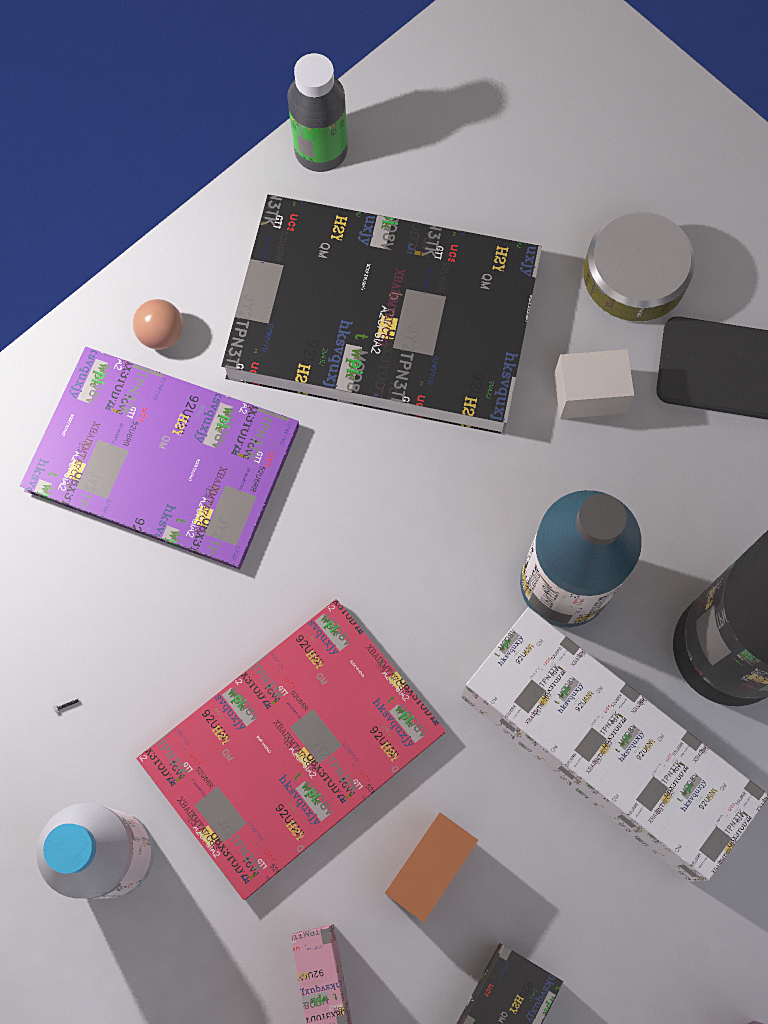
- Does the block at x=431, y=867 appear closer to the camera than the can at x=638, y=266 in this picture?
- Yes.
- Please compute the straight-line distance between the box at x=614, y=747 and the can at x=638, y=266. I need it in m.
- ~0.383 meters.
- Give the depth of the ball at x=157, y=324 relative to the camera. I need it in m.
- ~1.006 meters.
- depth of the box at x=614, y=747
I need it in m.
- ~0.888 meters.
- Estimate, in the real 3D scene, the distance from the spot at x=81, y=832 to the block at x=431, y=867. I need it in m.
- ~0.240 meters.
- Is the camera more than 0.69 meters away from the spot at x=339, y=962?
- Yes.
